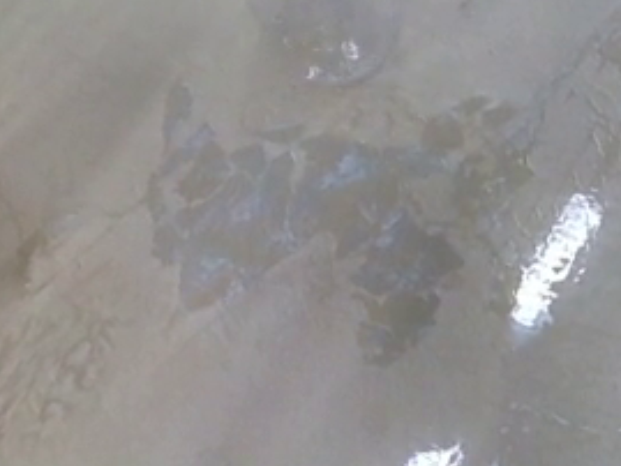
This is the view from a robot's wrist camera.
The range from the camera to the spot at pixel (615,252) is 354 mm.
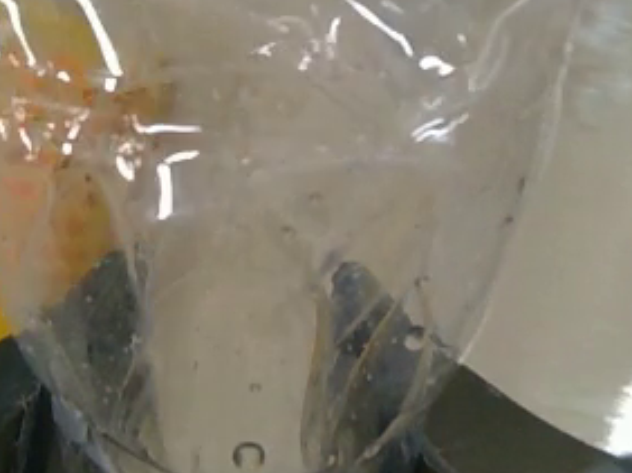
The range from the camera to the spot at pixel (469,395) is 92 mm.
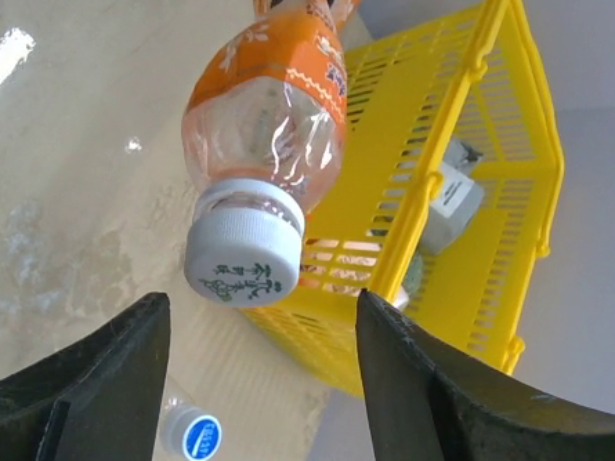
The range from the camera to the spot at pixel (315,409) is 768 mm.
